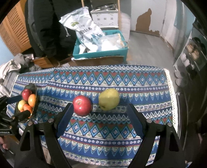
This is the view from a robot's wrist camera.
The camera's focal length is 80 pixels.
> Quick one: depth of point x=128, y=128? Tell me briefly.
The range from the camera to point x=128, y=128 is 0.237 metres.
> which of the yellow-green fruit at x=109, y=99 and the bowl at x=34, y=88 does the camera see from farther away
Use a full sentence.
Of the two, the yellow-green fruit at x=109, y=99 and the bowl at x=34, y=88, the farther is the bowl.
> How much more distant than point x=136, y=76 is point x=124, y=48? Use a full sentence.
Along the optical axis, point x=124, y=48 lies beyond point x=136, y=76 by 0.117 metres.
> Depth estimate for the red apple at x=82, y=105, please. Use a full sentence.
From where the picture was taken, the red apple at x=82, y=105 is about 0.245 metres away.
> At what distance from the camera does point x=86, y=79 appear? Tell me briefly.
Point x=86, y=79 is at a depth of 0.343 metres.
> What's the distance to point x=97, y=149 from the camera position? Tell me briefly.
Along the camera's viewing axis, point x=97, y=149 is 0.198 metres out.
